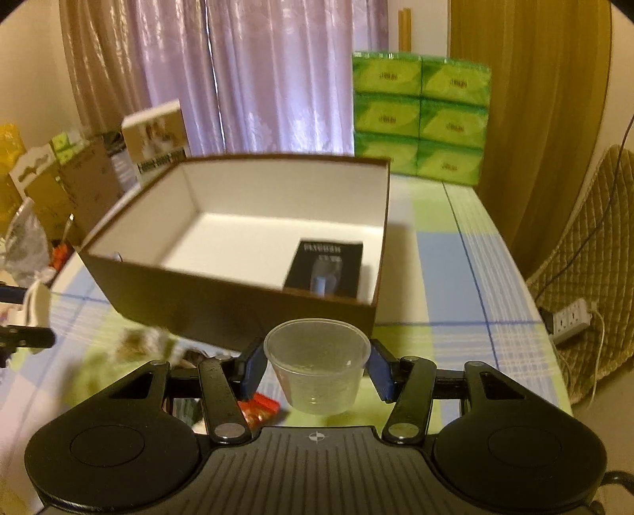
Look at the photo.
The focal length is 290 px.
The box at pixel (222, 305) closer than 33 cm to the lens?

Yes

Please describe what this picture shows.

A black gripper holds a translucent cup above a table with a checked cloth, on which stand a large open box containing a small black carton and a stack of green packages, with curtains in the background.

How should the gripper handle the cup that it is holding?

It should hold the cup with gentle pressure, as the thin walls could easily buckle if squeezed too firmly.

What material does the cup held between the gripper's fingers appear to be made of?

The cup appears to be made of thin, translucent plastic.

